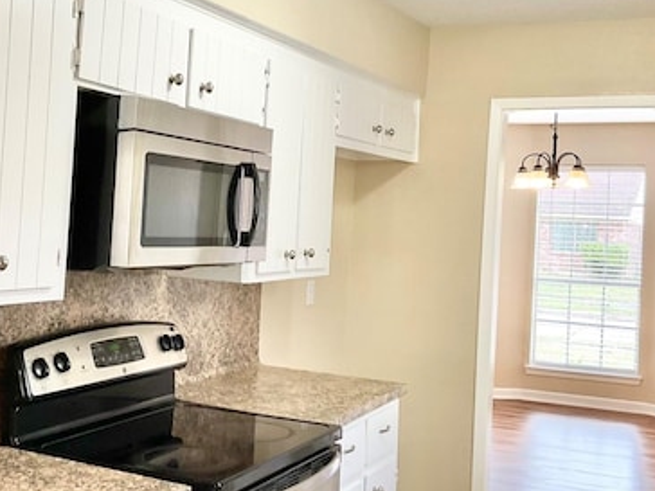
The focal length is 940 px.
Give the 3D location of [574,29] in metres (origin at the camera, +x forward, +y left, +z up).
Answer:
(4.26, -1.12, 0.98)

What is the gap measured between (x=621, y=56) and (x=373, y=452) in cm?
214

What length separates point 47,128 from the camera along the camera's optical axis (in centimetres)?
207

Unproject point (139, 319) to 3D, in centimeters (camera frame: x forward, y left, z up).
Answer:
(301, 61, -24)

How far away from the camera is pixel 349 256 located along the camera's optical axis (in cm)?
471

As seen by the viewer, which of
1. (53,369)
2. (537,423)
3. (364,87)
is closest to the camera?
(53,369)

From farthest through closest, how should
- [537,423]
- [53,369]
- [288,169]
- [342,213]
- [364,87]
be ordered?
[537,423] → [342,213] → [364,87] → [288,169] → [53,369]

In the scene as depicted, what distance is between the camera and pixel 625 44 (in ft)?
13.7

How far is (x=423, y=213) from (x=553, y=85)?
846 mm

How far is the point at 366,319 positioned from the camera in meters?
4.68

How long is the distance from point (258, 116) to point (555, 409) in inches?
232

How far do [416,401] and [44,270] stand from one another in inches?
111

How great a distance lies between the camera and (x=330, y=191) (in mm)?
3638

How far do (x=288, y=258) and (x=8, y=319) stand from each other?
114 centimetres

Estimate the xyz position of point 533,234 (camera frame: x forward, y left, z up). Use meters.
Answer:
(8.47, -1.83, 0.10)

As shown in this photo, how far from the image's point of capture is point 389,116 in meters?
4.19

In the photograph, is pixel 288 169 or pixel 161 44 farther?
pixel 288 169

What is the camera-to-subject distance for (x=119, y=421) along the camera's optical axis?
2.68 m

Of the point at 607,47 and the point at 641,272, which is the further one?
the point at 641,272

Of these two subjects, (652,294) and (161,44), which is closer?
(161,44)

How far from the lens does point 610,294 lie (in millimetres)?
8225

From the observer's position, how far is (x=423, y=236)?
15.0ft

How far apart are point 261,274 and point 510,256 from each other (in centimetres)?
569
